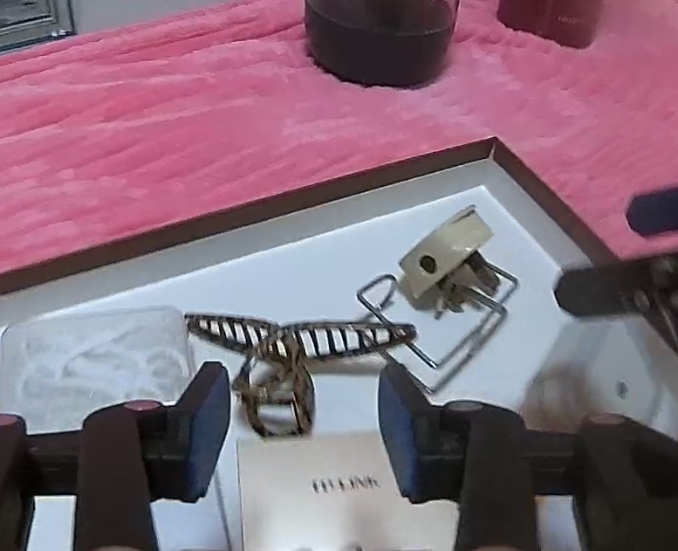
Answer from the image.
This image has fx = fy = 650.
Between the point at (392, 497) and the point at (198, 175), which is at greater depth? The point at (198, 175).
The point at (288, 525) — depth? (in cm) Approx. 24.2 centimetres.
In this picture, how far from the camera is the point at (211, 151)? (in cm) Approx. 40.7 centimetres.
